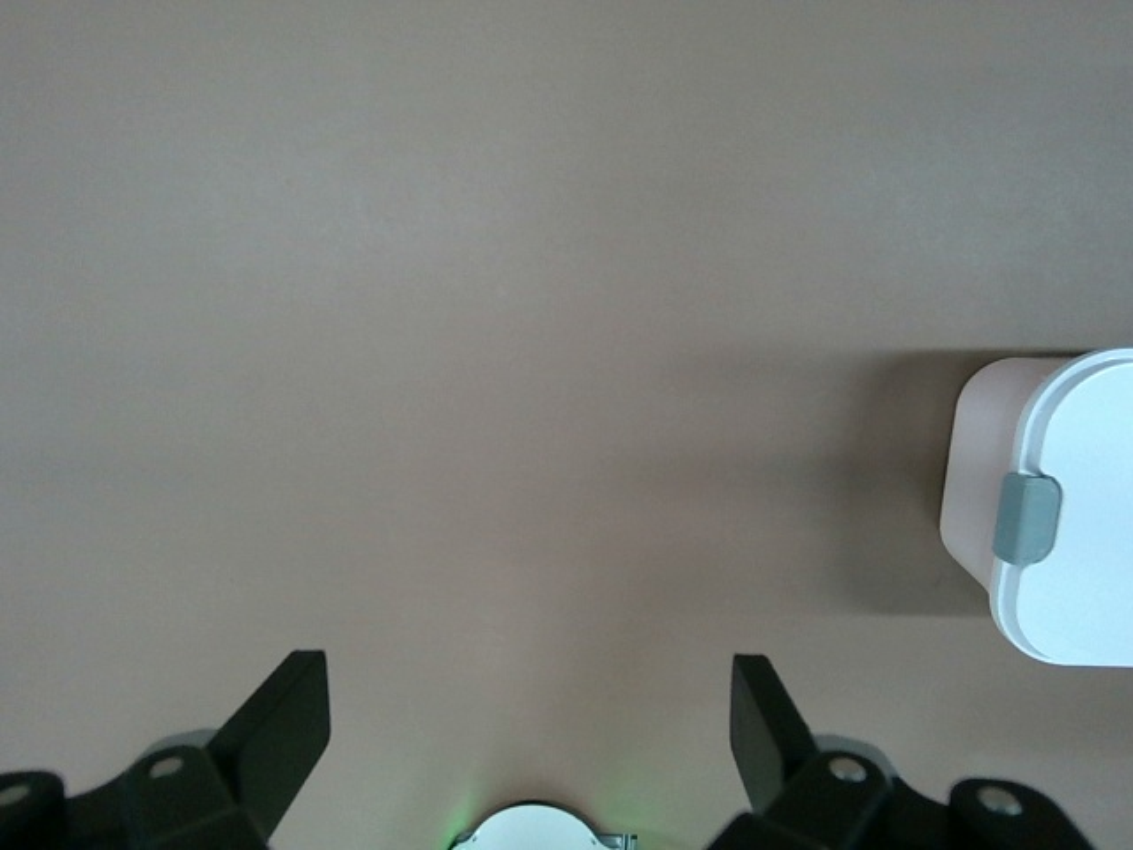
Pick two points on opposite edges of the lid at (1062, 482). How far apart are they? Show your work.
Physical span ≈ 21.7 cm
Opposite edges: (1062, 367), (1062, 663)
Span in pixels = 663 - 367 = 296 px
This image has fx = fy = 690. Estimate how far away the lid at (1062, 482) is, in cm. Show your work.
Distance = focal length * physical span / span in pixels = 690 * 21.7 / 296 = 50.6 cm
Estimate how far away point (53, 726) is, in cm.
69.1
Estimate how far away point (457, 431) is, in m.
0.617
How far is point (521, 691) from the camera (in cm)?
67.6
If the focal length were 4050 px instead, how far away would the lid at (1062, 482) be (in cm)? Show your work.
Distance = focal length * physical span / span in pixels = 4050 * 21.7 / 296 = 296.9 cm
